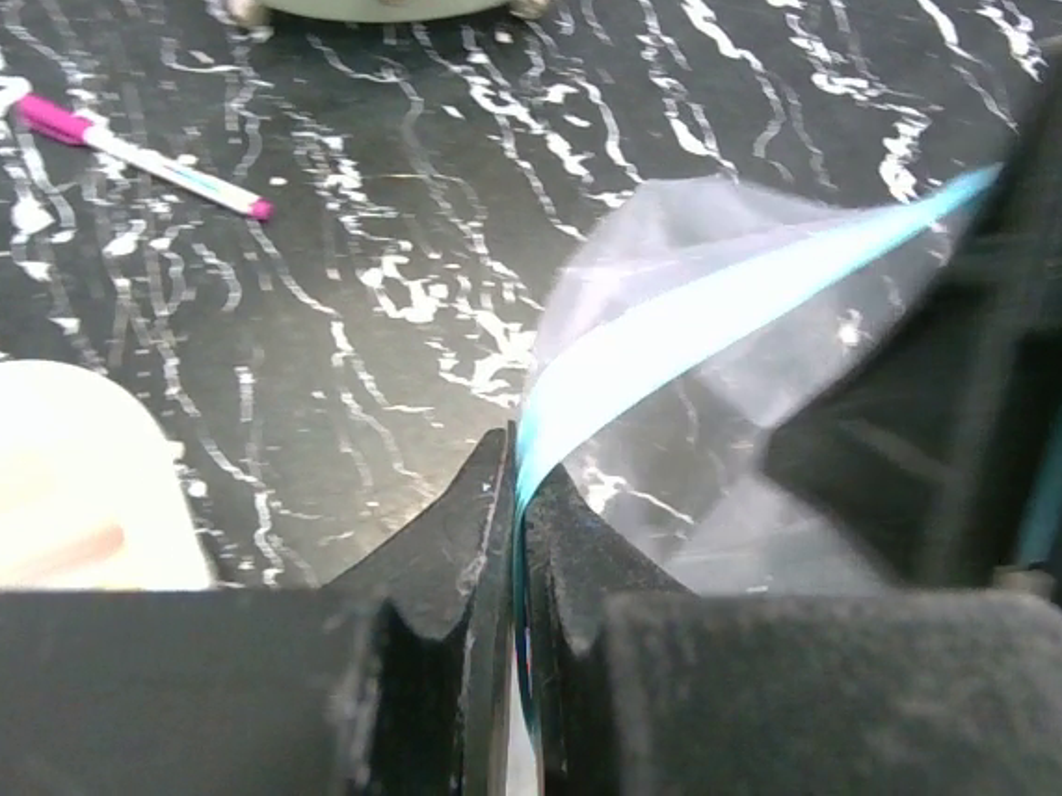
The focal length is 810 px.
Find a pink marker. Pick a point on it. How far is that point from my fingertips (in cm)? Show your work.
Where the fingertips would meet: at (519, 459), depth ≈ 14.9 cm
Pink marker: at (136, 155), depth ≈ 41.0 cm
Forward = object depth - fingertip depth = 41.0 - 14.9 = 26.1 cm
Right of the fingertips ≈ -20.0 cm
Down from the fingertips ≈ -12.3 cm
Straight-line distance = √(forward² + right² + down²) = √(26.1² + (-20.0)² + (-12.3)²) = 35.1 cm
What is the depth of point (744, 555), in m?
0.372
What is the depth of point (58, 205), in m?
0.401
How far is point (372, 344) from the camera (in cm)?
39.6
